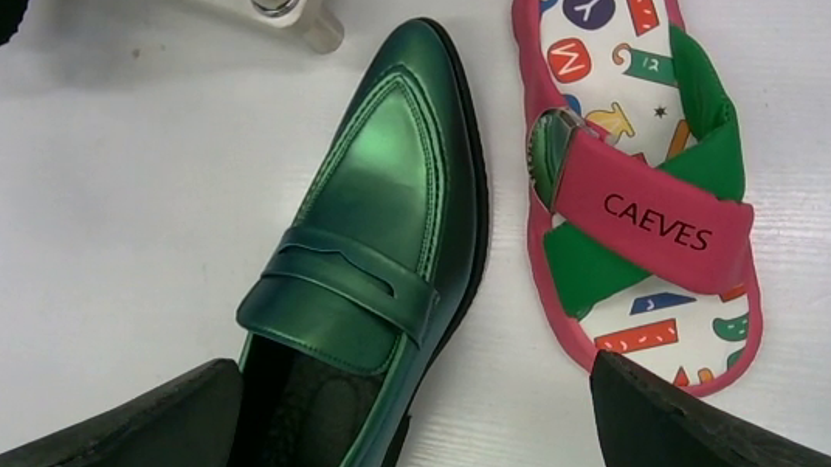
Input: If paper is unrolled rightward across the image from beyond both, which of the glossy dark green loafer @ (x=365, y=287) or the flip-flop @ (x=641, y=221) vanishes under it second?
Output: The flip-flop
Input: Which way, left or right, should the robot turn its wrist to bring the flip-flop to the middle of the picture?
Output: Right
